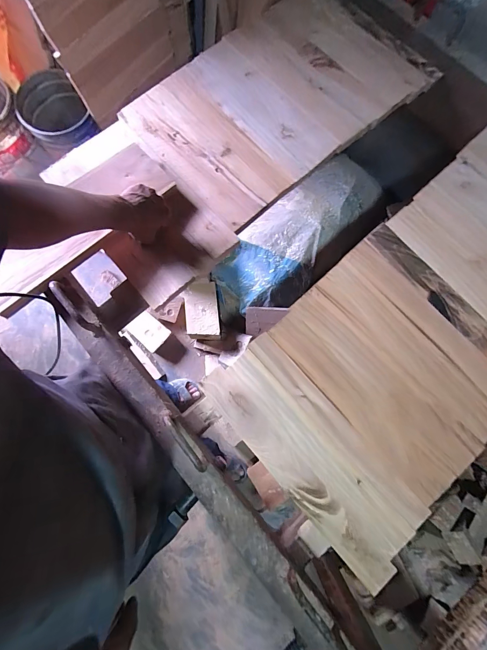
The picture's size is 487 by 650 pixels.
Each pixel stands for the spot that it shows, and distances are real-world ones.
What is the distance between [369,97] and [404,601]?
160.9cm

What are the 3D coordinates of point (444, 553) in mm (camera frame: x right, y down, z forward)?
(688, 785, 1173)

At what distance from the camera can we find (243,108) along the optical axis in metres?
0.735

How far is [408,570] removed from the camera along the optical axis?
1.212m

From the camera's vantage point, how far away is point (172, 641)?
1188 millimetres

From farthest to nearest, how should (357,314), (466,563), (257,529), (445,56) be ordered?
(466,563), (445,56), (357,314), (257,529)

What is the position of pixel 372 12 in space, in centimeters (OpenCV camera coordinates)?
(32.7, -80.7, 76.2)

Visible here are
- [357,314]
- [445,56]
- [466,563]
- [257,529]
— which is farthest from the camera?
[466,563]

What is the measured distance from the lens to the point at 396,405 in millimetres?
625

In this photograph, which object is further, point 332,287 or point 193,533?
point 193,533

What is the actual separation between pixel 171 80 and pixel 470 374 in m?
0.969

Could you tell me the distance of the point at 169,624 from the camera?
1.196 m

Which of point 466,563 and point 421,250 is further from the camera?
point 466,563

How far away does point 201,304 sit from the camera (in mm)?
1207

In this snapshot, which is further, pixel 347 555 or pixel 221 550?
pixel 221 550

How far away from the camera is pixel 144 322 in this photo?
4.120 ft

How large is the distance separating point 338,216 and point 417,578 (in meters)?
1.316

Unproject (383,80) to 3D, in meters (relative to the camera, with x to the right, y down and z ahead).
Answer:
(0.343, -0.613, 0.751)

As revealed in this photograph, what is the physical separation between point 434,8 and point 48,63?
145.4 cm

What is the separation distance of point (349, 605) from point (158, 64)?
1.899 metres

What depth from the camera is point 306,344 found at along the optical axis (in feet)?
2.112

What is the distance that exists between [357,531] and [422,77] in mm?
1042

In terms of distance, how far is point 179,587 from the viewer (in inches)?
47.74
